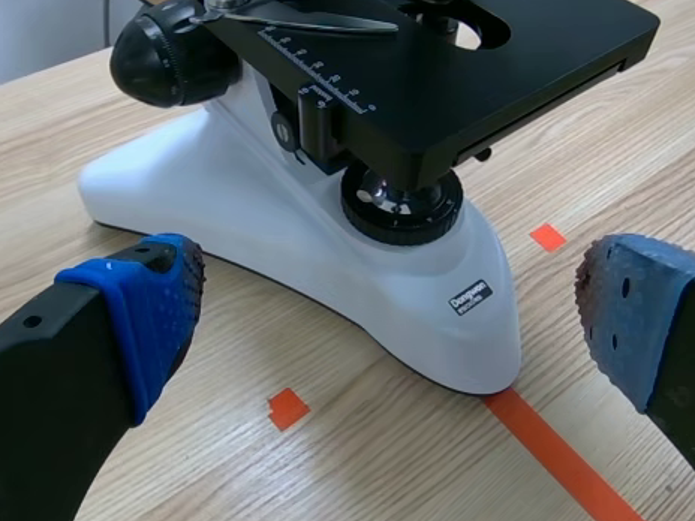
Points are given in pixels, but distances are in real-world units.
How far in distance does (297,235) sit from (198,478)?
0.138 m

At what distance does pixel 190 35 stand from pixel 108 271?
207 mm

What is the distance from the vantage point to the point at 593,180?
17.53 inches

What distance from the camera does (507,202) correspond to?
427 millimetres

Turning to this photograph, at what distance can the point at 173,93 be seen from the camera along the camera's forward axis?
286mm

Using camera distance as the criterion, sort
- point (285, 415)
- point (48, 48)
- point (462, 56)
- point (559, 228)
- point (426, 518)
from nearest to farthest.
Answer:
point (462, 56) < point (426, 518) < point (285, 415) < point (559, 228) < point (48, 48)

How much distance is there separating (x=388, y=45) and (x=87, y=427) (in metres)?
0.173

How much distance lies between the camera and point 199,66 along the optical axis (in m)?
0.281

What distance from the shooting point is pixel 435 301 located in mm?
300

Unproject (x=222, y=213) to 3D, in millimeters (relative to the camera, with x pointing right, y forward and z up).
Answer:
(-73, 346, 28)

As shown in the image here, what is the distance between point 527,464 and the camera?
0.306 m

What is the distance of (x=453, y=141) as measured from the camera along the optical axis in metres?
0.192

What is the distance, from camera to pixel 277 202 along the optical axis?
340 millimetres

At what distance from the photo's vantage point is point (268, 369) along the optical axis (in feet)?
1.104

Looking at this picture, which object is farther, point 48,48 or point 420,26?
point 48,48

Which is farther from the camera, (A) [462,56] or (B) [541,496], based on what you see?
(B) [541,496]

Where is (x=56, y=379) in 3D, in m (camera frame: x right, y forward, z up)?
(-0.042, 0.084, -0.017)

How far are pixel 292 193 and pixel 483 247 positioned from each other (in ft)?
0.360

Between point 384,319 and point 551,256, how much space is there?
0.486 feet

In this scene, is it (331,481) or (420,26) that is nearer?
(420,26)

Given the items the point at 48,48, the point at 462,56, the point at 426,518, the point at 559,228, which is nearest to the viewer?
the point at 462,56

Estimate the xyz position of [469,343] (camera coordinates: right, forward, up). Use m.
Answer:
(0.062, 0.299, -0.042)

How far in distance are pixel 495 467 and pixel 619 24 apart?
0.216m
